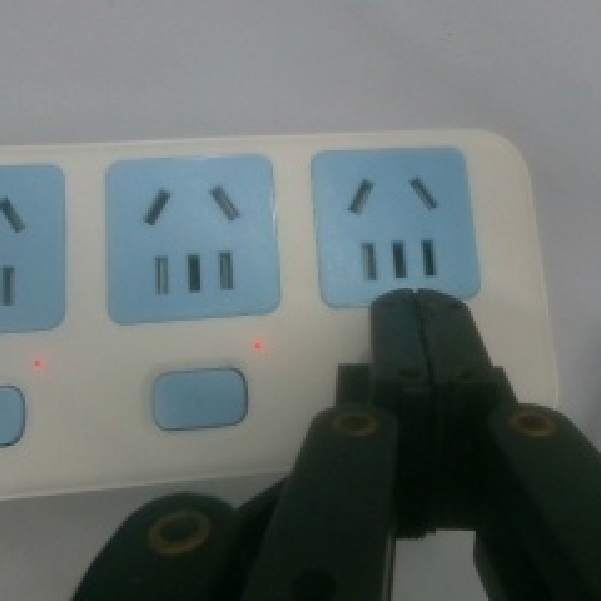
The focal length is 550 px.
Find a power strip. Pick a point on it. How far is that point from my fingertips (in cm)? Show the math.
Where the fingertips would meet: at (407, 332), depth ~ 11.2 cm
Power strip: at (101, 294), depth ~ 10.7 cm
Ahead = object depth - fingertip depth = 10.7 - 11.2 = -0.5 cm
Right of the fingertips ~ -6.1 cm
Down from the fingertips ~ -0.8 cm
Straight-line distance = sqrt(ahead**2 + right**2 + down**2) = sqrt((-0.5)**2 + (-6.1)**2 + (-0.8)**2) = 6.2 cm
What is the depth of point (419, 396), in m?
0.076
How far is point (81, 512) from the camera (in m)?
0.128
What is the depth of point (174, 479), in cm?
10.4
